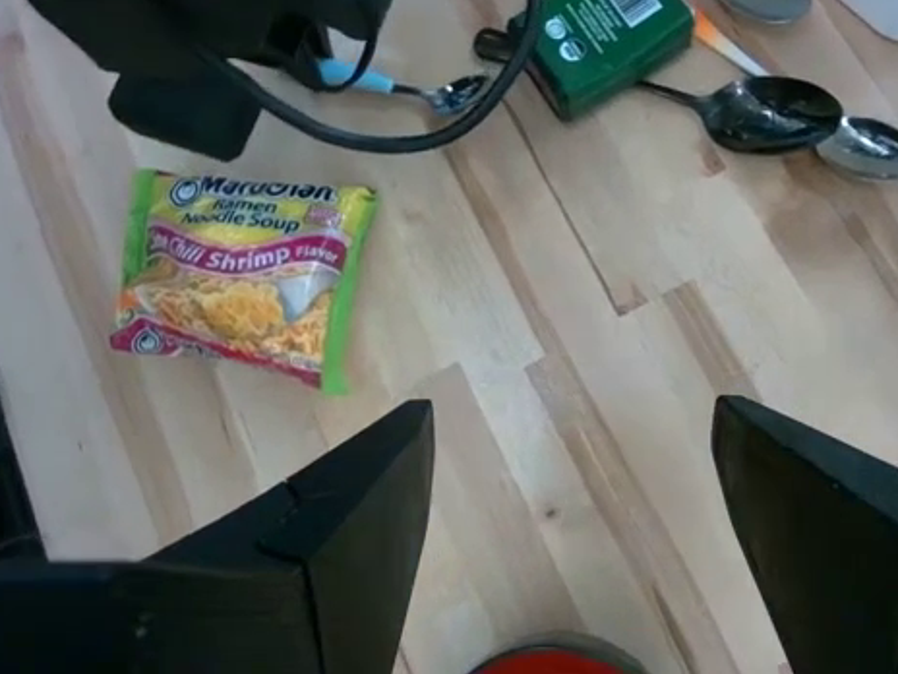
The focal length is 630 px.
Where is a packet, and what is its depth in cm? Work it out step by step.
Position in the image: (240, 258)
Edge pixels: (228, 357), (256, 183)
Size in the image = sqrt((256 - 228)**2 + (357 - 183)**2) = 176 px
True size ~ 9.7 cm
Distance from the camera = focal length * true size / size in the image = 630 * 9.7 / 176 = 34.7 cm
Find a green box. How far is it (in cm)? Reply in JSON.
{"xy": [618, 22], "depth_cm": 32.2}
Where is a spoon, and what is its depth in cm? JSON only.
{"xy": [769, 115], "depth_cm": 31.1}
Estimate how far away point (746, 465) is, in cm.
10.3
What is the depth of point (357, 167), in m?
0.371
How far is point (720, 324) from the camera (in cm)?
32.4
